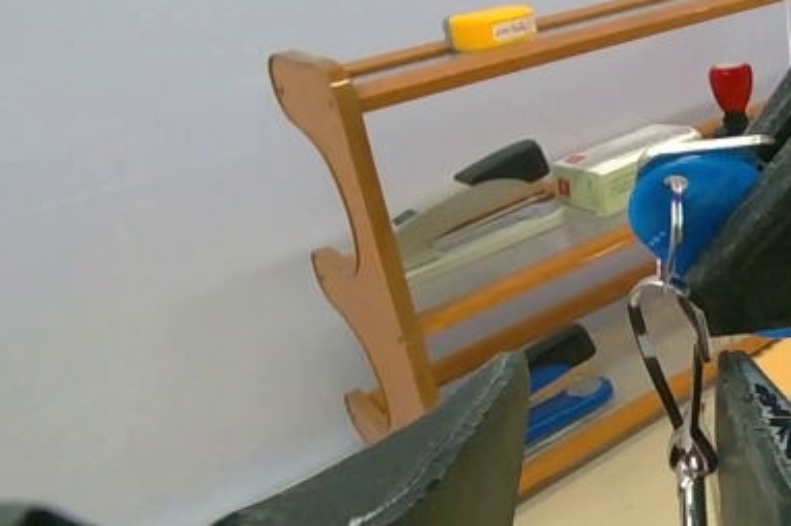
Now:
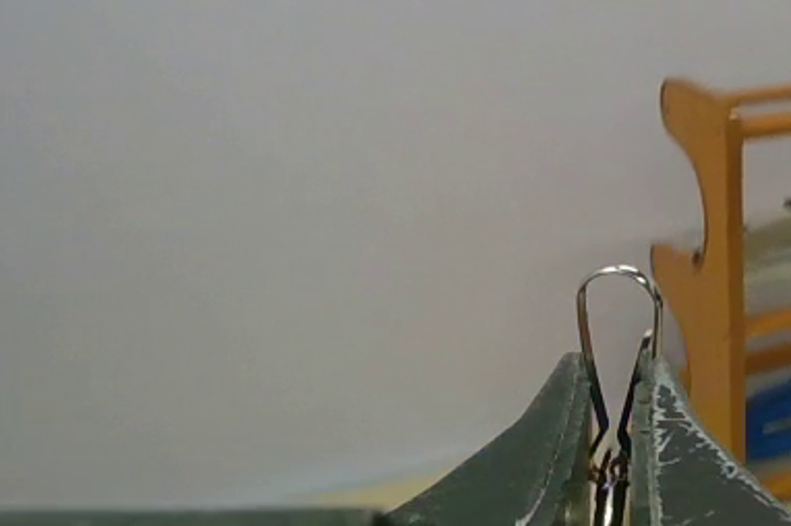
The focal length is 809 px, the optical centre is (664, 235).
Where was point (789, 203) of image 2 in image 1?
[459, 178]
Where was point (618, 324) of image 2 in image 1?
[298, 352]
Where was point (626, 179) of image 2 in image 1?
[267, 183]
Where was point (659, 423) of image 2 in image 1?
on the gripper
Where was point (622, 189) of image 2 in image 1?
[265, 196]
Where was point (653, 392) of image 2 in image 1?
on the gripper
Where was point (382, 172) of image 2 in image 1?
out of view
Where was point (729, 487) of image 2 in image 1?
on the gripper
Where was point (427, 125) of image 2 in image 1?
out of view
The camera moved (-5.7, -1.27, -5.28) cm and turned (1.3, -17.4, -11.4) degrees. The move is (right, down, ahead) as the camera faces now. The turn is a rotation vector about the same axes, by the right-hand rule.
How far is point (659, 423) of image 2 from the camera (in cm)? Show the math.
Same point in image 1: it moves with the camera, so can't triangulate
Depth ≈ 10.5 cm
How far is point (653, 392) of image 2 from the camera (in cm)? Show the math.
Same point in image 1: it moves with the camera, so can't triangulate
Depth ≈ 11.9 cm
